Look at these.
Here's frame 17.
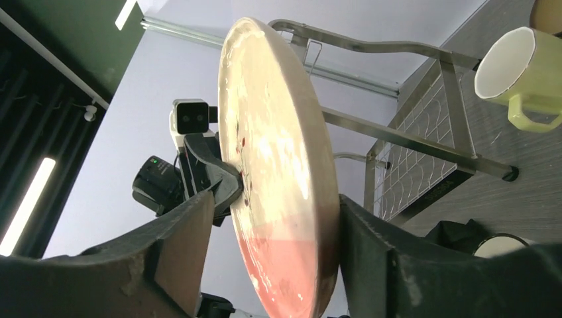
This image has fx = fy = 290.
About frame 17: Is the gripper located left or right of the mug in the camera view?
left
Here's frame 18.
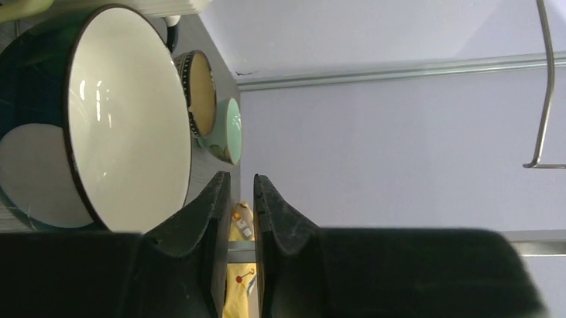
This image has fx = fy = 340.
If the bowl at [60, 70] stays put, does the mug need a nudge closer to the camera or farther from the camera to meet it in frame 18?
closer
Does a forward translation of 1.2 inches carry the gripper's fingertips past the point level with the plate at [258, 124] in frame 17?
no
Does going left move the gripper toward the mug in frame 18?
yes
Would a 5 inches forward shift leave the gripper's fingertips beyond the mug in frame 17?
no
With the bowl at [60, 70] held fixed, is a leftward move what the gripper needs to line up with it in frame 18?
yes
